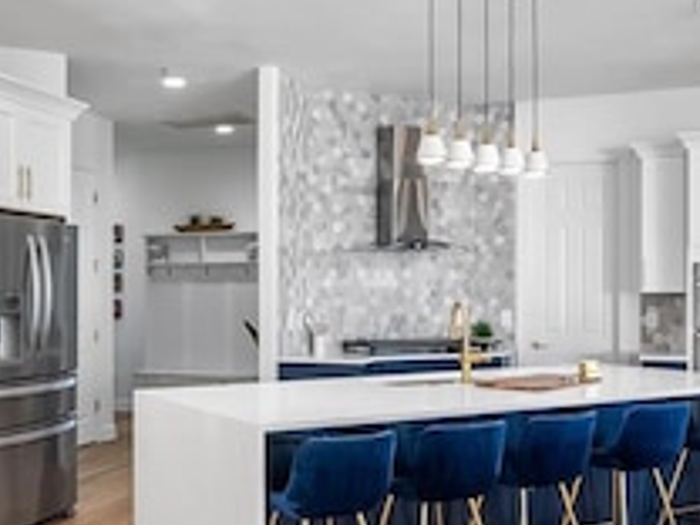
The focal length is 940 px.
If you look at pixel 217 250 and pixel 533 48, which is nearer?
pixel 533 48

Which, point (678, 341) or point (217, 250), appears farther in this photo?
point (217, 250)

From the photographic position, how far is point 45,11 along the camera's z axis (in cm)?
508

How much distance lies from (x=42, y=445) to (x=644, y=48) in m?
4.38

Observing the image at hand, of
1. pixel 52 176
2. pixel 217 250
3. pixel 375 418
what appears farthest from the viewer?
pixel 217 250

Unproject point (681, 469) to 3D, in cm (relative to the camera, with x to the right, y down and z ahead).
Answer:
(165, 105, 480)

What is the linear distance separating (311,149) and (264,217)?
0.75 m

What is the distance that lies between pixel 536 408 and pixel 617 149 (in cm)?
413

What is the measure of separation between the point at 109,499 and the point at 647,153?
14.7 feet

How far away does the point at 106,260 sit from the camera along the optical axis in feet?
26.4

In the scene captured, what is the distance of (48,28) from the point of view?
538 centimetres

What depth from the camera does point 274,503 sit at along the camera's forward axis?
311 centimetres

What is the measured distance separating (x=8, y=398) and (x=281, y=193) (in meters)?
2.45

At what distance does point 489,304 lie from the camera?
7.48 m

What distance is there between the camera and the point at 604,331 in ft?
24.1

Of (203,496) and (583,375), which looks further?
(583,375)

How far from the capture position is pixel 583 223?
745cm

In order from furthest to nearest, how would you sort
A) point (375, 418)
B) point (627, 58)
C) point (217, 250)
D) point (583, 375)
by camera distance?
point (217, 250) > point (627, 58) > point (583, 375) > point (375, 418)

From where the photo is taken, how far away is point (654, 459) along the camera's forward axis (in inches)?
153

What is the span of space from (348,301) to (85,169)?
8.37ft

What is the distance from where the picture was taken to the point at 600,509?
176 inches

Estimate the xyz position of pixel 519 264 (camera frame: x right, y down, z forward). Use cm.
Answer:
(130, 3, 746)

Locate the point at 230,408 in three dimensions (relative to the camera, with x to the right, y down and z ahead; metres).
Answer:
(-0.45, 0.55, 3.43)
